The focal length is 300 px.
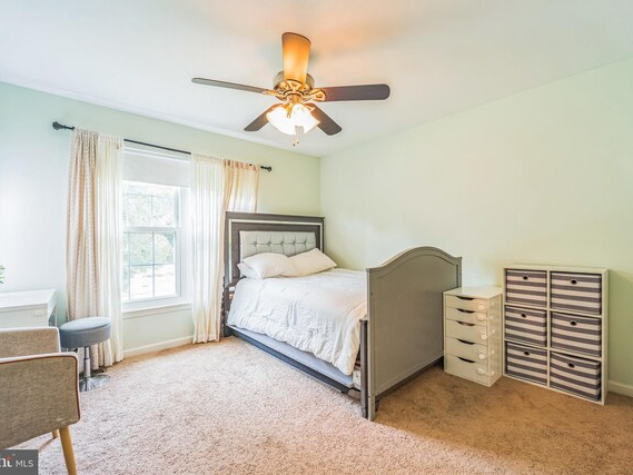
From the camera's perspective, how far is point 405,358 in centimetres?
223

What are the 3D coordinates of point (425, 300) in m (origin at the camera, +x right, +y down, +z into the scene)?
(0.89, 0.52, 2.44)

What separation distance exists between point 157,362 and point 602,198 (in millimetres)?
4051

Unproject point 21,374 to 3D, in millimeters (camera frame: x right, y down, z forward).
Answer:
(-1209, 562, 1237)

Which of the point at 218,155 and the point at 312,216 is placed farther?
the point at 312,216

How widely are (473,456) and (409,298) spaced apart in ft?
3.23

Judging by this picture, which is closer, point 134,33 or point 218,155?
point 134,33

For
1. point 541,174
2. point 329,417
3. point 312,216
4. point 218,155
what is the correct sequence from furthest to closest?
point 312,216 → point 218,155 → point 541,174 → point 329,417

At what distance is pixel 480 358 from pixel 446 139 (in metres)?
2.14

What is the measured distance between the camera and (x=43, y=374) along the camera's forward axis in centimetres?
128

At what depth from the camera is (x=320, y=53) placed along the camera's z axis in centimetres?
209

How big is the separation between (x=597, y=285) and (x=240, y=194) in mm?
3448

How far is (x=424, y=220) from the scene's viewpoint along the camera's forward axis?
11.0ft

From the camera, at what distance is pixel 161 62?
2239 mm

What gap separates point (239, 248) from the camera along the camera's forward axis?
3650mm

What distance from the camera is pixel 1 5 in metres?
1.68

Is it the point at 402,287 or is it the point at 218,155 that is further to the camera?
the point at 218,155

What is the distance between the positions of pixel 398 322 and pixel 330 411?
77cm

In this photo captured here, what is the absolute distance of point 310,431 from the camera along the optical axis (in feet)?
6.13

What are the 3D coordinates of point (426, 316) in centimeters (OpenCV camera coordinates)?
(90, 65, 246)

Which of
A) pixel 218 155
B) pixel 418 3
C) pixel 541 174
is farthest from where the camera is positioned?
pixel 218 155

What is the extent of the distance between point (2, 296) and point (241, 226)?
2126 mm

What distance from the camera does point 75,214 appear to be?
267 centimetres
